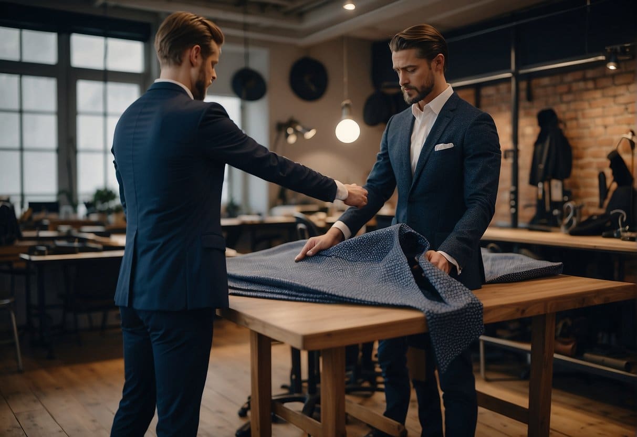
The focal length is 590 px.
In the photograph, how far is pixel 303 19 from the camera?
7008mm

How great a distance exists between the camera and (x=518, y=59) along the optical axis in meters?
5.82

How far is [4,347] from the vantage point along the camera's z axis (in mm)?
4484

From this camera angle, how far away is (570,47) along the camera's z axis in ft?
17.8

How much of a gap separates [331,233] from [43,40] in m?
5.50

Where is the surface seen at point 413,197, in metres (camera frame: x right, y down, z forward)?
(0.33, -0.08, 2.08)

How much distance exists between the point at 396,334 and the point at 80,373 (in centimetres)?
312

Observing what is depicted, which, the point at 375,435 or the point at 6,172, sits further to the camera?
the point at 6,172

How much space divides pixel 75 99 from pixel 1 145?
91 centimetres

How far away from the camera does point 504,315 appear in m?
1.68

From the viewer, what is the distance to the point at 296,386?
324 cm

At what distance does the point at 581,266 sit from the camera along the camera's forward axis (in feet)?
12.9

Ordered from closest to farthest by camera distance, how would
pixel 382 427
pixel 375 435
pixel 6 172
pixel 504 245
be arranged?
pixel 382 427 → pixel 375 435 → pixel 504 245 → pixel 6 172

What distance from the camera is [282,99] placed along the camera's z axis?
7.41 meters

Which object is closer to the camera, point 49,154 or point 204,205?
point 204,205

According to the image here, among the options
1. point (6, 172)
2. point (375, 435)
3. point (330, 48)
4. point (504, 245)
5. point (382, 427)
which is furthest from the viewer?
point (330, 48)

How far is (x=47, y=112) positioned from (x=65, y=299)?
2.73 m

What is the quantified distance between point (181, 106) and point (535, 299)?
1168mm

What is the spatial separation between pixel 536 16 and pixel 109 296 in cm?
487

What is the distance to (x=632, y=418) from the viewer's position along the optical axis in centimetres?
308

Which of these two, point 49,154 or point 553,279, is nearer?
point 553,279

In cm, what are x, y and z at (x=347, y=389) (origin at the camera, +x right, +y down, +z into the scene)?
(17, 99, 340)

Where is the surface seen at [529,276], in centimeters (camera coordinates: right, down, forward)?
(76, 21, 212)
